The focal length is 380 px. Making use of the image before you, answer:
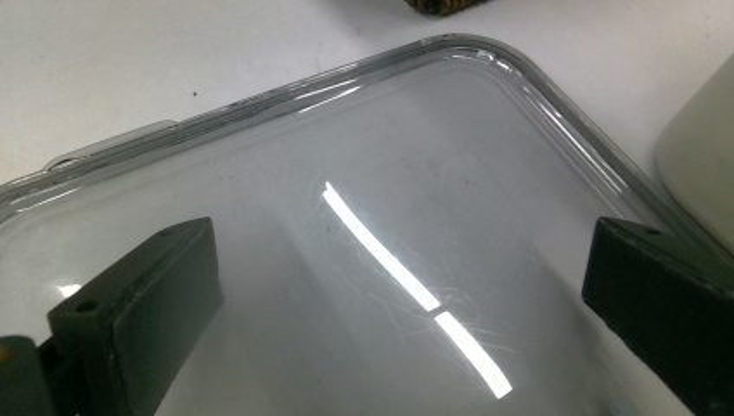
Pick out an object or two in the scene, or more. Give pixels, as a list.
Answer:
- clear tray (416, 226)

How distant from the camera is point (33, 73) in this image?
14.7cm

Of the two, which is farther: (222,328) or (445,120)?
(445,120)

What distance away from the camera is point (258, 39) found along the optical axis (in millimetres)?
154

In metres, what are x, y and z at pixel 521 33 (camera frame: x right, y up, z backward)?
(0.064, 0.071, -0.153)

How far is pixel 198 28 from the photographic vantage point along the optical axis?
0.518 feet

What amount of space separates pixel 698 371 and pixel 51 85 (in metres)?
0.207

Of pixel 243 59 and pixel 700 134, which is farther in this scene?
pixel 243 59

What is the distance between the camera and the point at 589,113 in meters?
0.133

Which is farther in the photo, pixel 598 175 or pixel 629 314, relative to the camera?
pixel 598 175

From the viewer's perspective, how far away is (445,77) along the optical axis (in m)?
0.141

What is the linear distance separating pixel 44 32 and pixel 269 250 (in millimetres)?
147

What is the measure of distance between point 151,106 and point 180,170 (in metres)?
0.034

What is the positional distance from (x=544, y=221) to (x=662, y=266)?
4.8 cm

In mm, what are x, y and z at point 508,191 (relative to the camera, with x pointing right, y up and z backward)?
(44, 5, -117)

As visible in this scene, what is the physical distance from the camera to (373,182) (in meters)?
0.120

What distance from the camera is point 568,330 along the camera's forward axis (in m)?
0.097

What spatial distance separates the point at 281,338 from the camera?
0.320 ft
